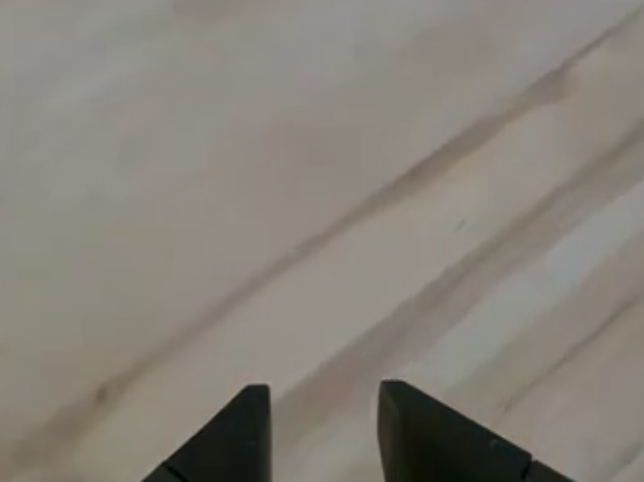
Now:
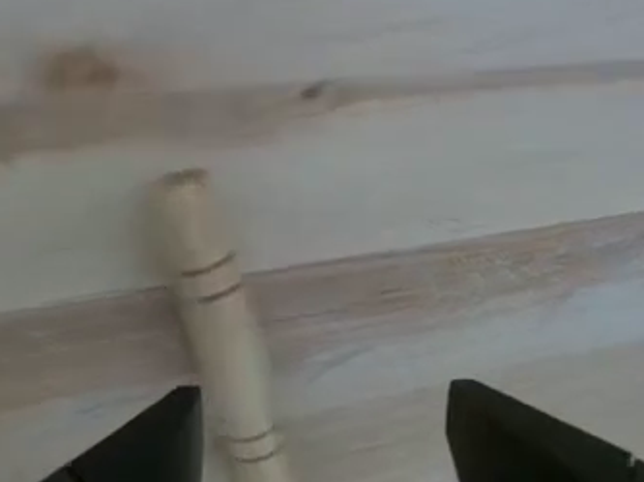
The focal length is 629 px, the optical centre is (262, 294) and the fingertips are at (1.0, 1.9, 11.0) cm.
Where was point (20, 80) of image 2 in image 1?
out of view
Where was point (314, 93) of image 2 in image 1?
[103, 395]
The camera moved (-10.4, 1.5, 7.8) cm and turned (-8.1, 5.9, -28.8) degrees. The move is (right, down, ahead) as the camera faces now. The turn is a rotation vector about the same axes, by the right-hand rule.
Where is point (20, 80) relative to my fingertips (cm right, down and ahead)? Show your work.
Match in image 1: out of view, so can't triangulate
Estimated depth ≈ 14.1 cm
Right of the camera = (x - centre x) * depth / focal length = (20 - 262) * 14.1 / 629 = -5.4 cm
Down from the camera = (y - centre y) * depth / focal length = (80 - 294) * 14.1 / 629 = -4.8 cm
Offset = (right, down, depth) - fingertips = (-5.4, -4.8, 14.1) - (1.0, 1.9, 11.0) = (-6.4, -6.7, 3.1) cm
Would closing now pinch that exact spot? no
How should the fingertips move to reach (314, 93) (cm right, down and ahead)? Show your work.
Match in image 1: (103, 395)
Lens distortion: small
Corrected for the turn = (103, 395) rotated by (8.1, -5.9, 28.8) degrees = (27, 203)
Disparity in x = 27 - 314 = -287 px
Pixels from centre = 27 - 262 = -235 px
Depth = (focal length * move right - pixels from centre * move ahead) / disparity = (629 * (-10.4) - (-235) * 7.8) / (-287) = (-6541.6 - (-1833)) / (-287) = -4708.6 / (-287) = 16.4 cm
Right of the camera = (x - centre x) * depth / focal length = (314 - 262) * 16.4 / 629 = 1.4 cm
Down from the camera = (y - centre y) * depth / focal length = (93 - 294) * 16.4 / 629 = -5.2 cm
Offset = (right, down, depth) - fingertips = (1.4, -5.2, 16.4) - (1.0, 1.9, 11.0) = (0.4, -7.1, 5.4) cm
Would closing now pinch that exact spot? no
